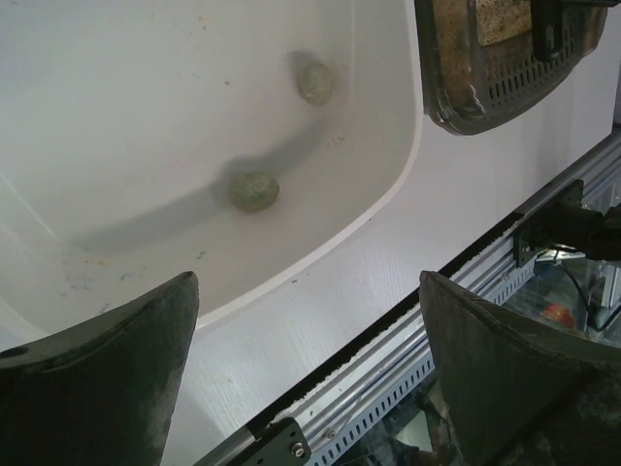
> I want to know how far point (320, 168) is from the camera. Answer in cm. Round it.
31 centimeters
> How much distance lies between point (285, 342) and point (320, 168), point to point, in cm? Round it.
17 centimeters
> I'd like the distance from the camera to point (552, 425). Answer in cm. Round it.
7 centimeters
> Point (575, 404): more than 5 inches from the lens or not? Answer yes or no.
no
